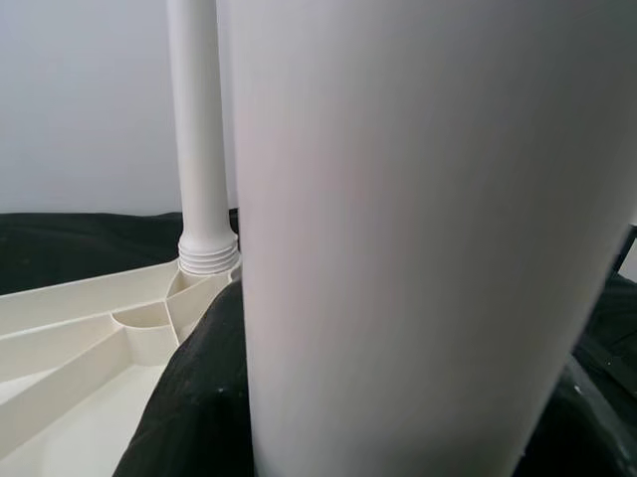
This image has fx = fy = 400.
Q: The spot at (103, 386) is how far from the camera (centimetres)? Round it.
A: approximately 26 centimetres
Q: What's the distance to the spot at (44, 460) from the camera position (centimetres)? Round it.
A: approximately 22 centimetres
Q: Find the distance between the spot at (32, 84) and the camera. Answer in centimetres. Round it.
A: approximately 42 centimetres
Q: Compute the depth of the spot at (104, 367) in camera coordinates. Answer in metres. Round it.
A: approximately 0.27 metres
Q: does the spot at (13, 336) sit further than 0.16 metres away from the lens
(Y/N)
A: Y
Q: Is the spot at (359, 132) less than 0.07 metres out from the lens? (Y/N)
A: Y
